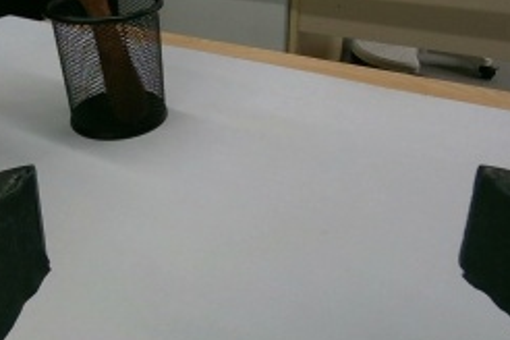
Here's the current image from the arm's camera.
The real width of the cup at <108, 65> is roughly 7.4 cm.
